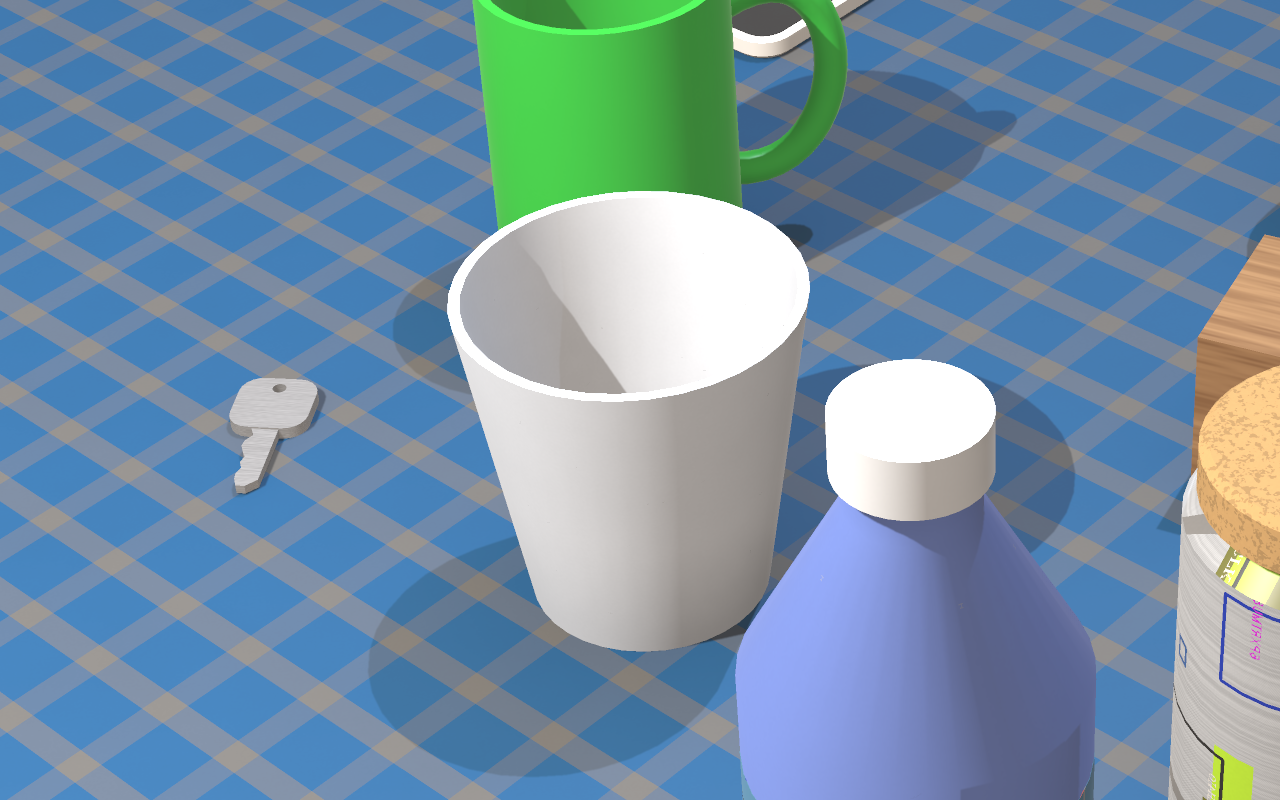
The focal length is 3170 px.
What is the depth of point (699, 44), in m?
0.878
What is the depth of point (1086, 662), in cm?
58.7
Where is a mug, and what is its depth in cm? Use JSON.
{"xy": [634, 99], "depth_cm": 87.5}
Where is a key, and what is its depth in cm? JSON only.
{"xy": [269, 422], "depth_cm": 89.5}
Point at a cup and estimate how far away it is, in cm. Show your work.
Location: (641, 471)
Opposite edges: (580, 638), (643, 191)
Apparent size = sqrt((643 - 580)**2 + (638 - 191)**2) = 451 px
Real size ~ 11.6 cm
Depth = focal length * real size / apparent size = 3170 * 11.6 / 451 = 81.5 cm
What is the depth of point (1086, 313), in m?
0.917
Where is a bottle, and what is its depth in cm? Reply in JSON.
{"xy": [915, 621], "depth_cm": 56.3}
